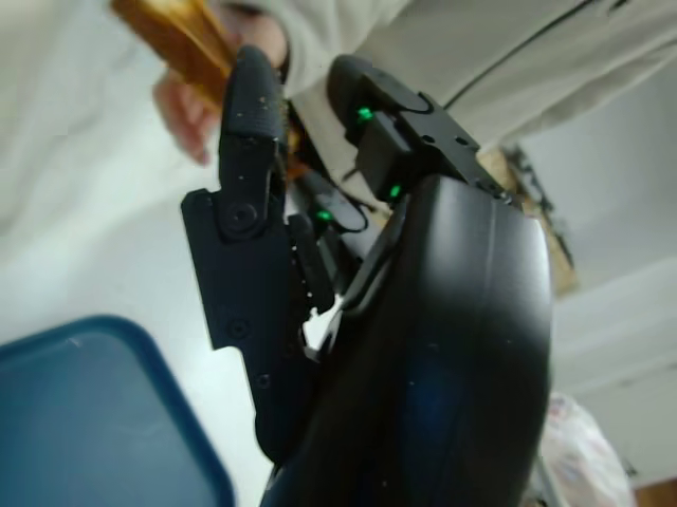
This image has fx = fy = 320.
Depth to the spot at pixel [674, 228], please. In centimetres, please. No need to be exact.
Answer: 302 centimetres or so.
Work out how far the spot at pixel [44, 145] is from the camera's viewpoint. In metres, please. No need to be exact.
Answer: Depth: 0.24 metres.
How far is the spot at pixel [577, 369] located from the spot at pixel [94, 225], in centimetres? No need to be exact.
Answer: Close to 483 centimetres.
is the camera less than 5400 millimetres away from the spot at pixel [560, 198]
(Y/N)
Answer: Y
